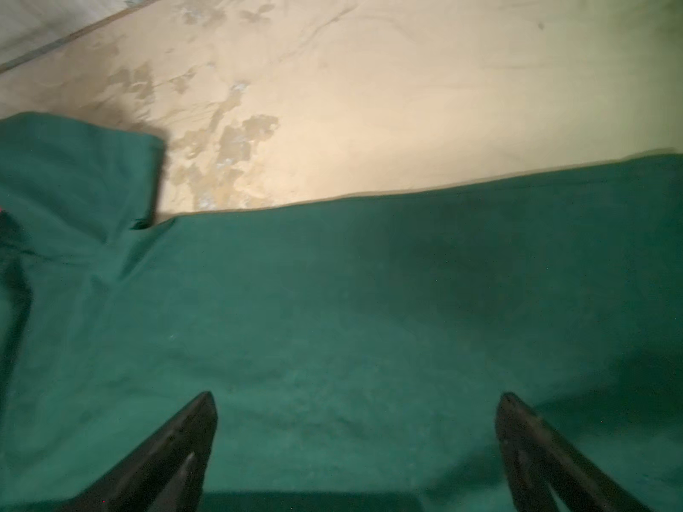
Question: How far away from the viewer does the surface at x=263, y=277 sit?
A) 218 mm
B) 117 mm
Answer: A

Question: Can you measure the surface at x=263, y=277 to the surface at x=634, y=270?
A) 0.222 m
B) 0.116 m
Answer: A

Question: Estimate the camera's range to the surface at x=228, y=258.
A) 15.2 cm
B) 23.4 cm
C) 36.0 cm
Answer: B

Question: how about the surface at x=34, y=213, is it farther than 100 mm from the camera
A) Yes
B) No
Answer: A

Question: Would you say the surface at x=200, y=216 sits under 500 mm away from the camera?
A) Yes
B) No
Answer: A

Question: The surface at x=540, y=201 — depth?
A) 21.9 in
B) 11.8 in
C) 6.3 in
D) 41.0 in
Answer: C

